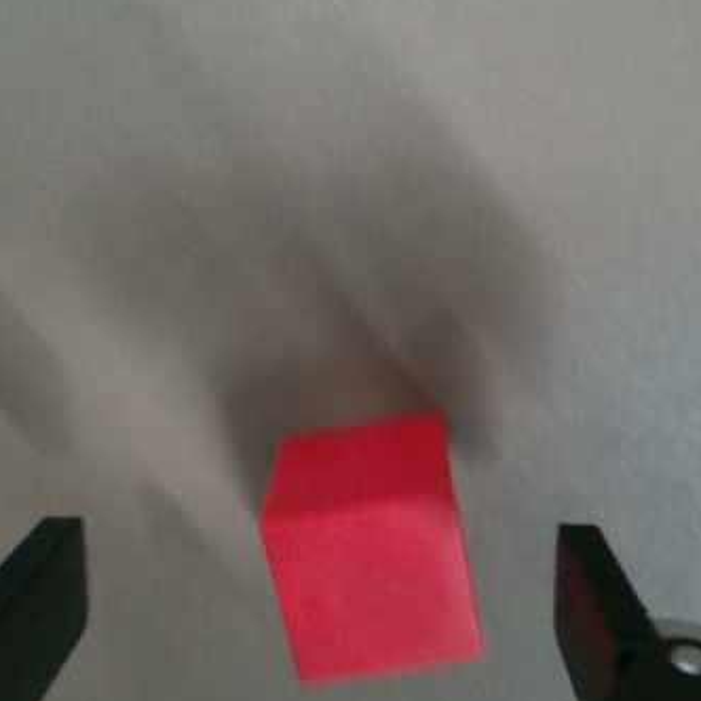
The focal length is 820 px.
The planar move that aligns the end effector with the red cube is 0.8 centimeters right and 2.0 centimeters up.
